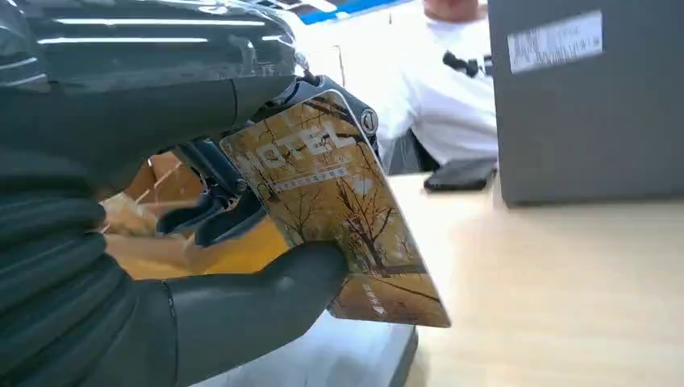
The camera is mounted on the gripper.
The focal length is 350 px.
In this image, the depth of point (260, 260) is roughly 23.5 centimeters.
From the lens, point (189, 257) is about 19.4 centimeters away.
The camera sees point (185, 257) at a depth of 19.4 centimeters.
